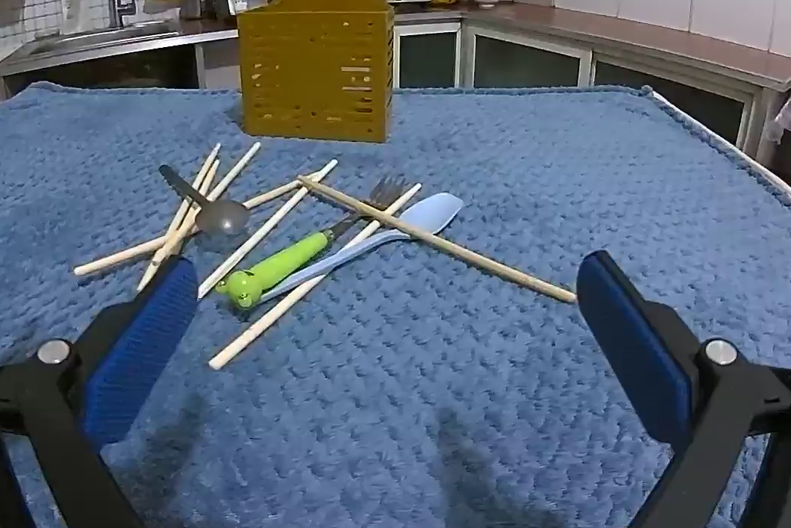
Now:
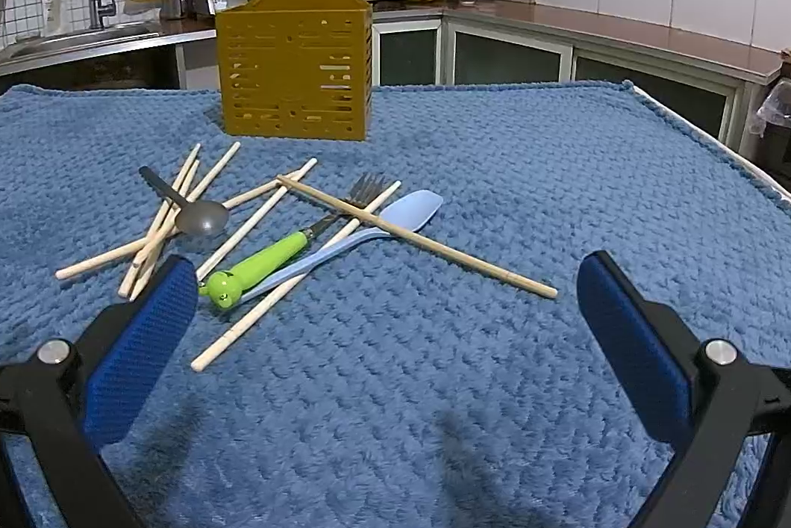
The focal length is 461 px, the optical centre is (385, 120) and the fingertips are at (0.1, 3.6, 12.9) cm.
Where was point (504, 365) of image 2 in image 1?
[521, 368]
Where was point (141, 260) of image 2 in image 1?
[160, 258]
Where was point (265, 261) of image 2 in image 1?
[285, 261]
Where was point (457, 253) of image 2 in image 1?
[477, 256]
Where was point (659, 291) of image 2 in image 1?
[676, 297]
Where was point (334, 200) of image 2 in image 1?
[355, 202]
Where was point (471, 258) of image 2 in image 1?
[490, 261]
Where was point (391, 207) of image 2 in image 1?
[411, 210]
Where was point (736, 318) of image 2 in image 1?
[751, 325]
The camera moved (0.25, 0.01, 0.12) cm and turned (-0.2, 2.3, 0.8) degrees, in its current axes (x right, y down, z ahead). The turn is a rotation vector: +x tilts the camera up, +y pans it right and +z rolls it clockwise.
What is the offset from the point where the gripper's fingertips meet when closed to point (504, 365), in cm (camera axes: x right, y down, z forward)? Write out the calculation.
Match in image 1: (521, 368)
Lens distortion: too large to triangulate
Depth by eye: about 19.4 cm
Right of the camera: about 5.7 cm
Down from the camera: about 11.8 cm
From the fingertips = (right, down, depth) - fingertips = (5.7, 11.8, 19.4) - (0.1, 3.6, 12.9) = (5.6, 8.2, 6.5) cm
Between the fingers? no
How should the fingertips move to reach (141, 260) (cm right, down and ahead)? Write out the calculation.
Match in image 1: (160, 258)
Lens distortion: too large to triangulate
Depth by eye: about 25.3 cm
Right of the camera: about -15.5 cm
Down from the camera: about 8.9 cm
From the fingertips = (right, down, depth) - fingertips = (-15.5, 8.9, 25.3) - (0.1, 3.6, 12.9) = (-15.6, 5.3, 12.4) cm
Between the fingers? no
